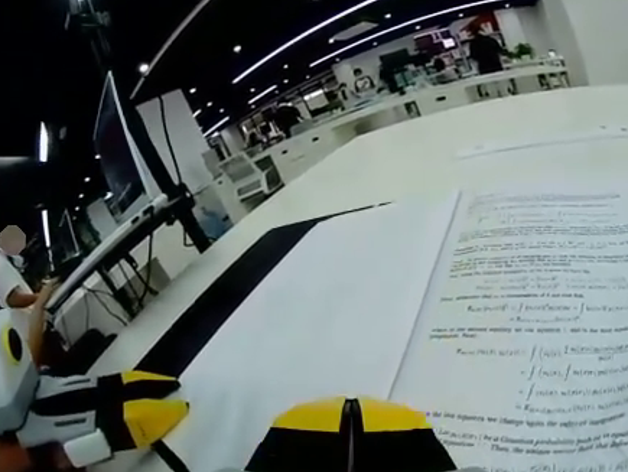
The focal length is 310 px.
Query: Compared with the surface at x=354, y=90, is the surface at x=152, y=61 closer to the camera? Return JSON.
Result: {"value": true}
Query: Report the depth value at the surface at x=394, y=64. (Unit: m) Return JSON.
Result: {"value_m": 4.76}
Query: Can you tell if the surface at x=240, y=85 is closer to the camera than the surface at x=521, y=365? Return JSON.
Result: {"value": false}
